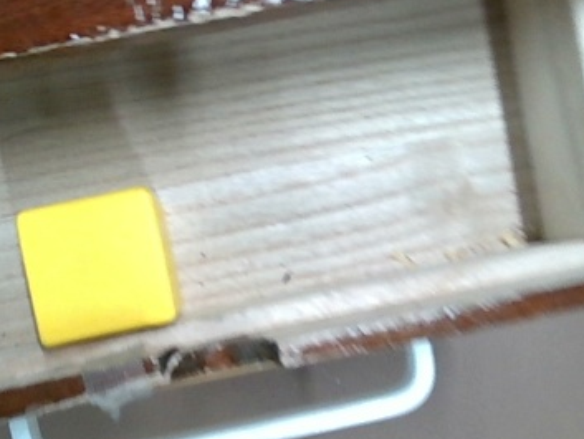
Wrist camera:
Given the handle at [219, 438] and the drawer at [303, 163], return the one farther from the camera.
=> I'd go with the drawer.
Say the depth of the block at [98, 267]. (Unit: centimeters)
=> About 22.3 cm from the camera.
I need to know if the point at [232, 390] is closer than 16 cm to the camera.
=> no
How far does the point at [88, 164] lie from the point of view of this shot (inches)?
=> Its depth is about 10.8 in.
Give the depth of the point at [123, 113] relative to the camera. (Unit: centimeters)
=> It's roughly 27.8 cm from the lens.
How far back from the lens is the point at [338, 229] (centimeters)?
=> It's 28.4 cm away.
